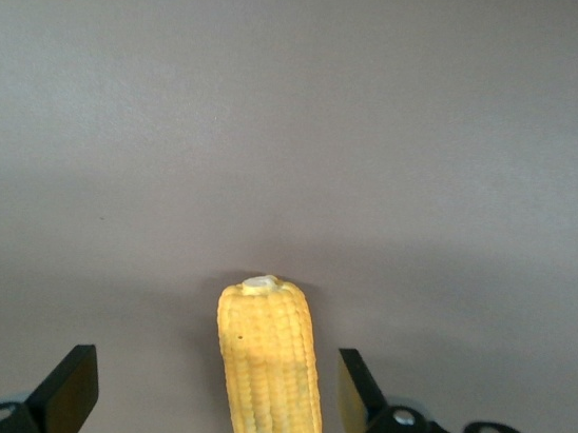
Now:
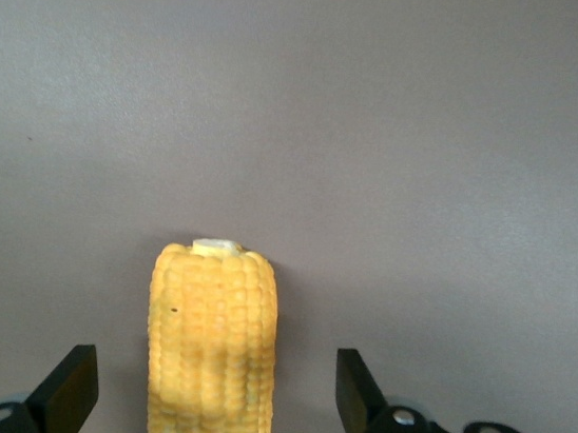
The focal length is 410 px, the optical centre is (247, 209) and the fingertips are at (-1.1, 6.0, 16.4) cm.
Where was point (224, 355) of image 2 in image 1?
[279, 363]
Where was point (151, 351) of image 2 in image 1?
[226, 367]
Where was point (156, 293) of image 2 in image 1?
[224, 326]
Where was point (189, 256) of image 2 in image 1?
[243, 297]
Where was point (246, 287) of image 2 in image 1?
[287, 313]
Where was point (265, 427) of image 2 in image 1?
[316, 406]
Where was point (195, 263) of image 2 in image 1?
[249, 302]
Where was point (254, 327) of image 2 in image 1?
[297, 339]
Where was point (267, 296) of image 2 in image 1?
[303, 315]
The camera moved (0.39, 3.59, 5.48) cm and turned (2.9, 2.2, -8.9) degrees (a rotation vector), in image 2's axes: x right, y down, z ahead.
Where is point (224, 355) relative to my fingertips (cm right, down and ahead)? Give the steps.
Same point in image 1: (279, 363)
Lens distortion: small
With the camera's turn undone = (279, 363) rotated by (-2.9, -2.2, 8.9) degrees = (237, 389)
Parallax in y = 389 − 355 = 34 px
Pixels from centre = 389 − 209 = 180 px
Depth = (focal length × move down − pixels from centre × move ahead) / parallax = (410 × 3.59 − 180 × 5.48) / 34 = (1471.9 − 986.4) / 34 = 485.5 / 34 = 14.3 cm
Right of the camera = (x − centre x) × depth / focal length = (224 − 247) × 14.3 / 410 = -0.8 cm
Down from the camera = (y − centre y) × depth / focal length = (355 − 209) × 14.3 / 410 = 5.1 cm
From the fingertips = (right, down, depth) − fingertips = (-0.8, 5.1, 14.3) − (-1.1, 6.0, 16.4) = (0.3, -0.9, -2.1) cm
Is that point where the fingertips would close? maybe
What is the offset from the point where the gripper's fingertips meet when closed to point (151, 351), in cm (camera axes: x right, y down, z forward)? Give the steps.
Same point in image 1: (226, 367)
Lens distortion: small
With the camera's turn undone = (226, 367) rotated by (-2.9, -2.2, 8.9) degrees = (183, 385)
Parallax in y = 385 − 351 = 34 px
Pixels from centre = 385 − 209 = 176 px
Depth = (focal length × move down − pixels from centre × move ahead) / parallax = (410 × 3.59 − 176 × 5.48) / 34 = (1471.9 − 964.48) / 34 = 507.42 / 34 = 14.9 cm
Right of the camera = (x − centre x) × depth / focal length = (151 − 247) × 14.9 / 410 = -3.5 cm
Down from the camera = (y − centre y) × depth / focal length = (351 − 209) × 14.9 / 410 = 5.2 cm
From the fingertips = (right, down, depth) − fingertips = (-3.5, 5.2, 14.9) − (-1.1, 6.0, 16.4) = (-2.4, -0.8, -1.5) cm
Is that point where the fingertips would close? maybe
